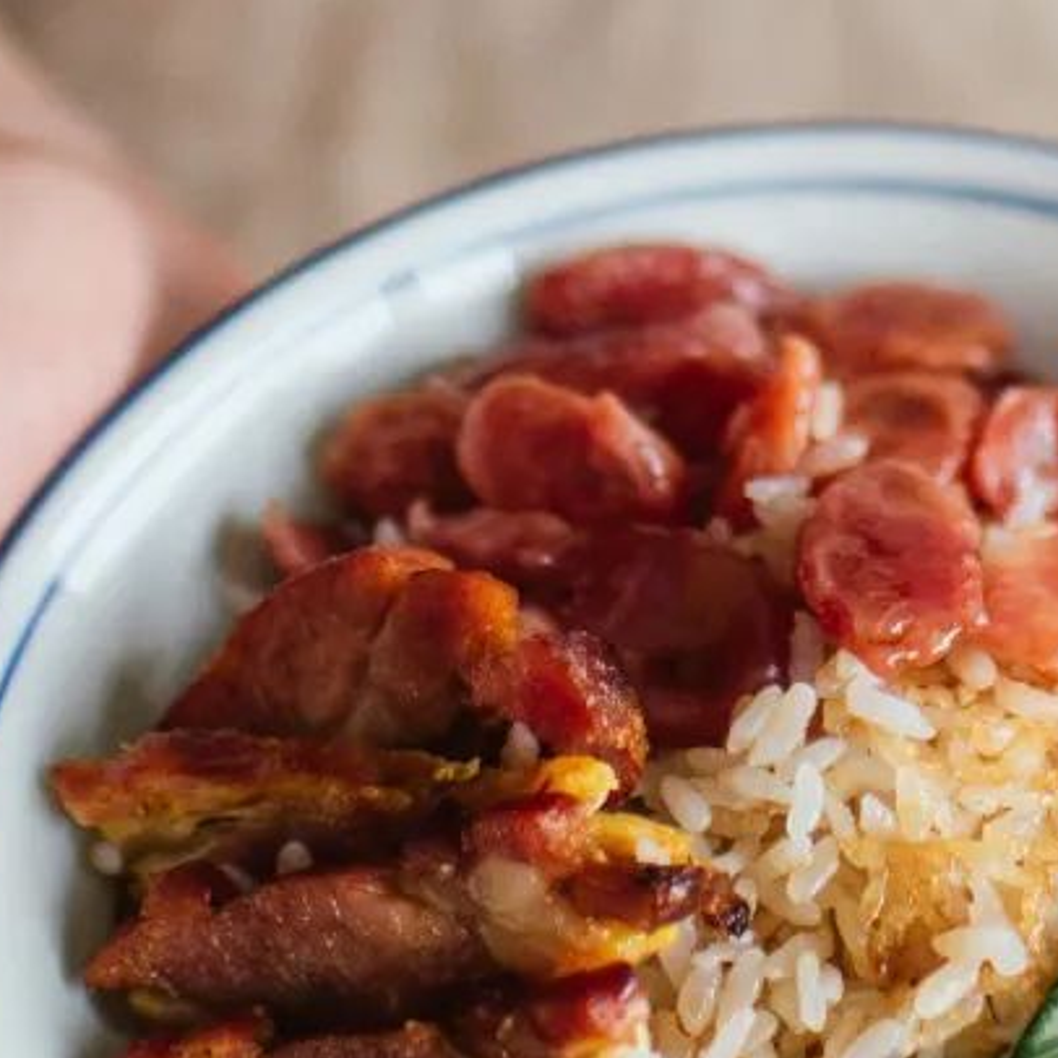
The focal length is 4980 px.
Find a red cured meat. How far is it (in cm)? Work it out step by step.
Position in the image: (415, 923)
Edge pixels: (87, 975), (717, 874)
Apparent size = sqrt((717 - 87)^2 + (975 - 874)^2) = 638 px
Real size ≈ 6.7 cm
Distance = focal length * real size / apparent size = 4980 * 6.7 / 638 = 52.3 cm
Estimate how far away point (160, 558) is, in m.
0.574
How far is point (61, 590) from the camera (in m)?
0.561
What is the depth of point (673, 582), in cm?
55.6
